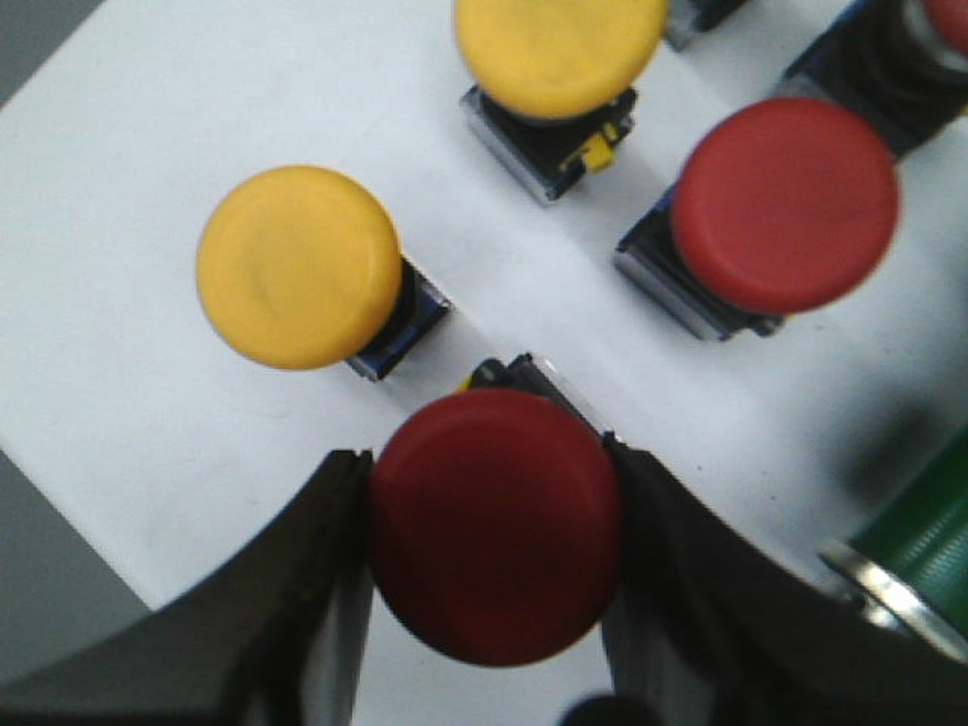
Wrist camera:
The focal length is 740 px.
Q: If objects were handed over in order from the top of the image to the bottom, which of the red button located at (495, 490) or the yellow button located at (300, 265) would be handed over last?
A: the red button
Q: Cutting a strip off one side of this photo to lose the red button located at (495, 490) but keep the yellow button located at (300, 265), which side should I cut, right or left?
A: right
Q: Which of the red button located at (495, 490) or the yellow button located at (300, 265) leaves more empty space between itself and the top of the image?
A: the red button
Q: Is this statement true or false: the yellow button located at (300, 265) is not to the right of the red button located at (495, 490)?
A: true
